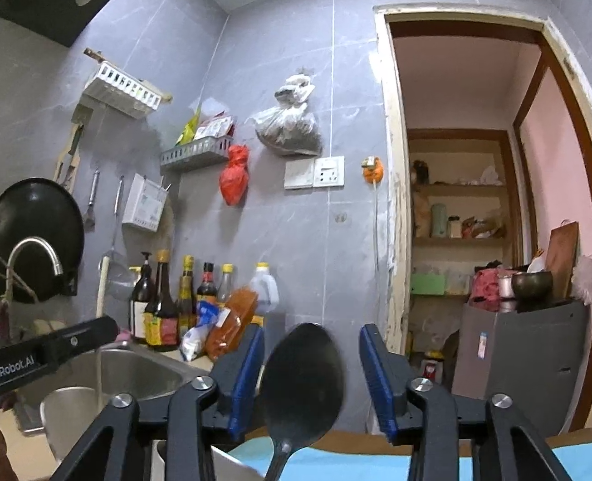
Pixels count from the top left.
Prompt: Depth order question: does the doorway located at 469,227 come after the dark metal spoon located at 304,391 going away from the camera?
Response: yes

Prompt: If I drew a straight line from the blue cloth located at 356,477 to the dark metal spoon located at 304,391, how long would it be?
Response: 21.1 cm

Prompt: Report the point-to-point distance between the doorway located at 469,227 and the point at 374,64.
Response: 145.1 cm

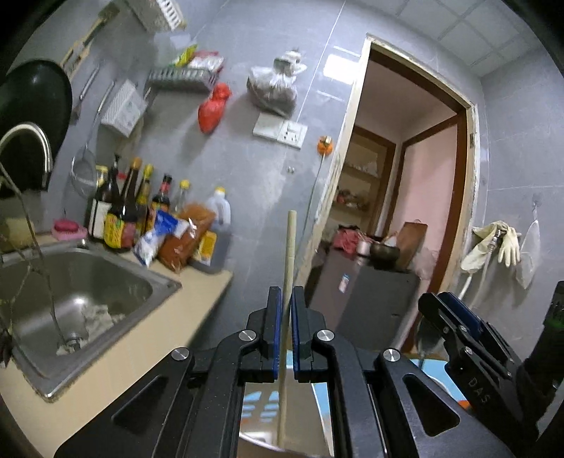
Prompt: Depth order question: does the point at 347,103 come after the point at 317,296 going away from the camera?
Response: no

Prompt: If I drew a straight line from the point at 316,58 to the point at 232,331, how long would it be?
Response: 112.1 cm

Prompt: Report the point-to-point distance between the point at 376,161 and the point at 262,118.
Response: 180.1 cm

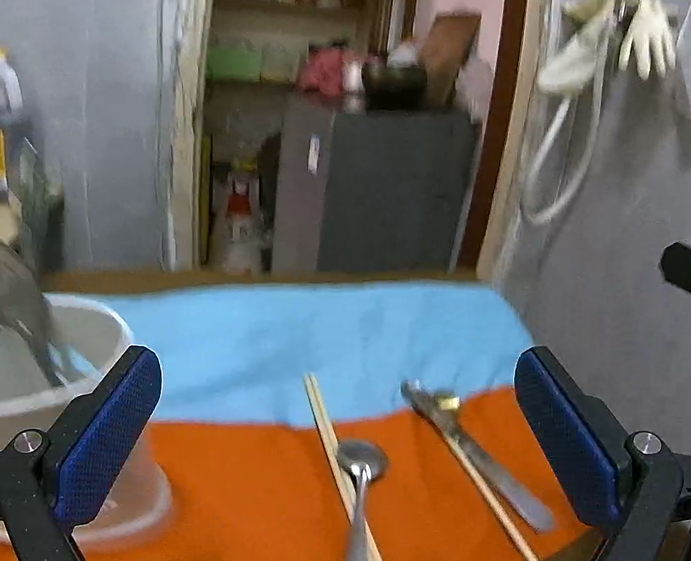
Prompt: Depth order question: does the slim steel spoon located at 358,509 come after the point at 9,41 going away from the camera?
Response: no

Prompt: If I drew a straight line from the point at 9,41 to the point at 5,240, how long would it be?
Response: 37.2 cm

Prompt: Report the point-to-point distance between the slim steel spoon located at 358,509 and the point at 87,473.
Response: 19.7 cm

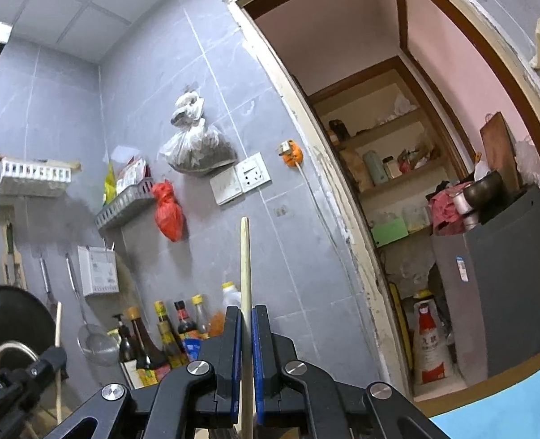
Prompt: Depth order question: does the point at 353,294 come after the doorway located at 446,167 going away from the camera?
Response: no

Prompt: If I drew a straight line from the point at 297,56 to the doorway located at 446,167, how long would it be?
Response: 134.6 cm

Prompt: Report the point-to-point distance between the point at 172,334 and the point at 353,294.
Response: 53.6 cm

